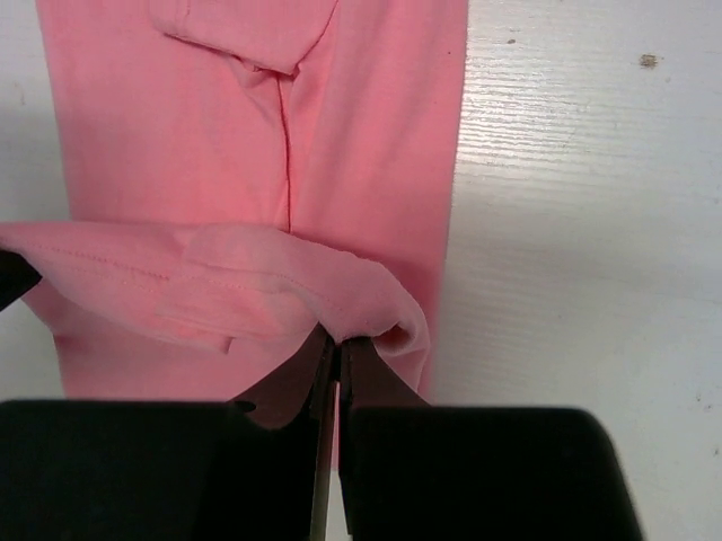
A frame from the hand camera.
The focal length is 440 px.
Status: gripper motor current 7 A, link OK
From where the camera stands, is the surface at (266, 70) or the hem @ (227, 283) closer? Reply in plain English.
In the depth comparison of the surface at (266, 70) and the hem @ (227, 283), the closer one is the hem @ (227, 283).
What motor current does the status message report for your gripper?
7 A
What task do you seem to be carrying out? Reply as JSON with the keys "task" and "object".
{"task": "folding or arranging fabric", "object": "pink fabric item"}
Say how far the hem @ (227, 283) is from the surface at (637, 382). Reply in plain English.
The segment joining the hem @ (227, 283) and the surface at (637, 382) has a length of 191 millimeters.
Under 300 millimeters from the camera, the surface at (225, 184)? Write 1 for yes and 0 for no.
1
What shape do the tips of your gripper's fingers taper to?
A narrow point
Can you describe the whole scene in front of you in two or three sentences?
A pink garment or piece of fabric lies on a pale, worn tabletop with a faint wood grain. My dark gripper reaches in from the bottom of the view, and its tips meet at a raised fold of the fabric. Another dark object pokes in at the left edge, next to the fabric.
